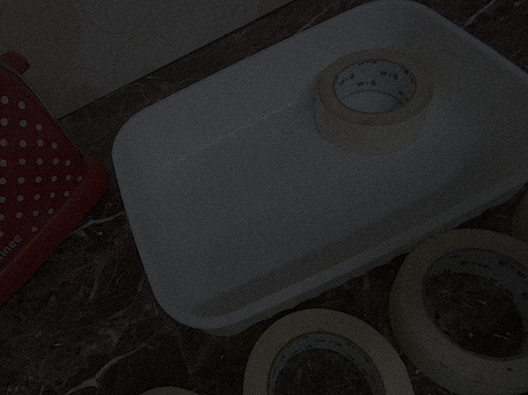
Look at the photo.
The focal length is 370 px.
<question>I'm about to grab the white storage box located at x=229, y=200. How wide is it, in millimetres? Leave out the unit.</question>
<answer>352</answer>
